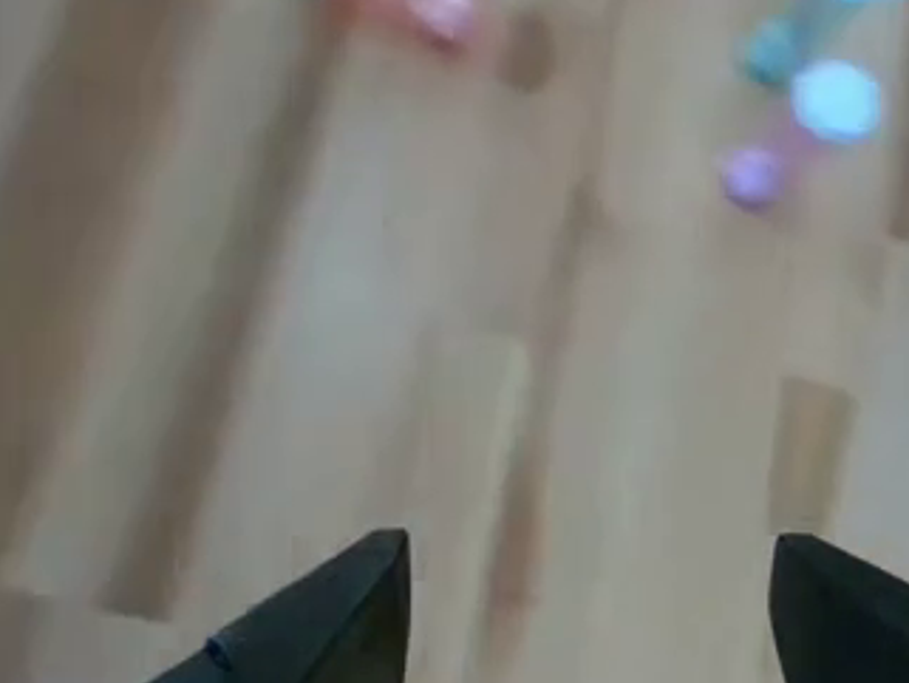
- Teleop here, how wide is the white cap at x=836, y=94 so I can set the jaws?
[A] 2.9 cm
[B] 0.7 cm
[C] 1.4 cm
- A
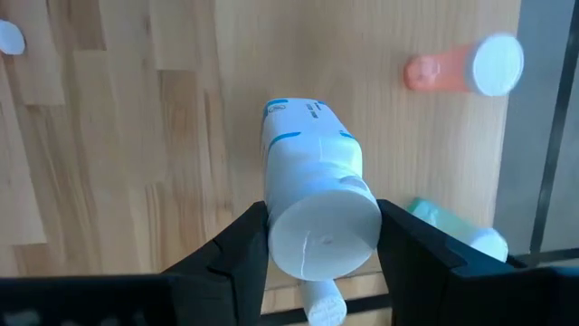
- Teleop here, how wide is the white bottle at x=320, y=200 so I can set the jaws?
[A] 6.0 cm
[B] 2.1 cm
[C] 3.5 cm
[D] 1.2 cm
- C
